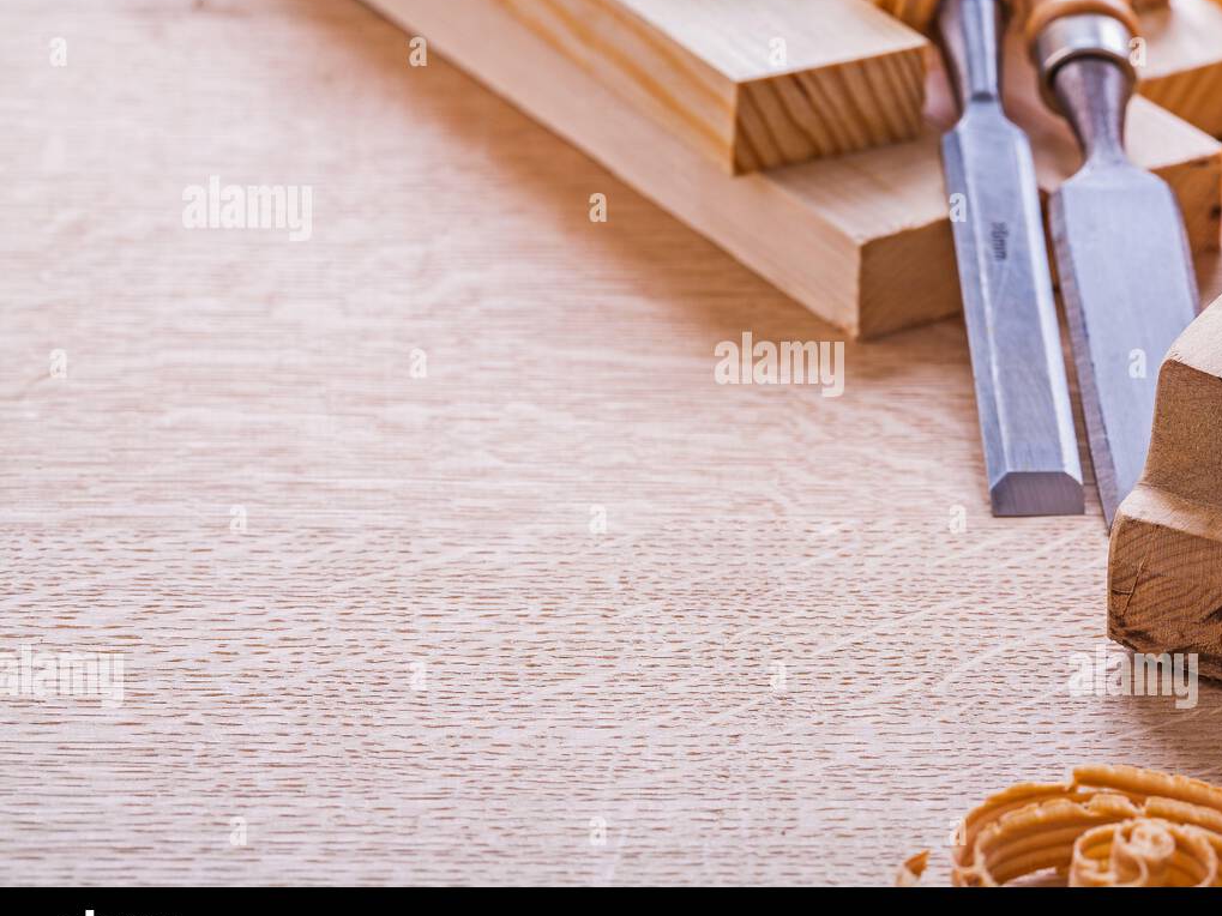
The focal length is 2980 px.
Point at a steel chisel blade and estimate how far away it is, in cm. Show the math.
Position in the image: (1011, 318)
Edges: (980, 102), (1042, 514)
Apparent size = sqrt((1042 - 980)**2 + (514 - 102)**2) = 417 px
Physical size ~ 8.7 cm
Distance = focal length * physical size / apparent size = 2980 * 8.7 / 417 = 62.2 cm
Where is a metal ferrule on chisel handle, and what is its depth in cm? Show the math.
Position in the image: (1081, 46)
Edges: (1035, 65), (1131, 30)
Apparent size = sqrt((1131 - 1035)**2 + (65 - 30)**2) = 102 px
Physical size ~ 2.2 cm
Distance = focal length * physical size / apparent size = 2980 * 2.2 / 102 = 64.3 cm
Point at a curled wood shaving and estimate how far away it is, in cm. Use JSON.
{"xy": [1131, 835], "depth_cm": 51.1}
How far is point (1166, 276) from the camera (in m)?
0.622
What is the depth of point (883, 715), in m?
0.550
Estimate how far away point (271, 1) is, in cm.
78.2
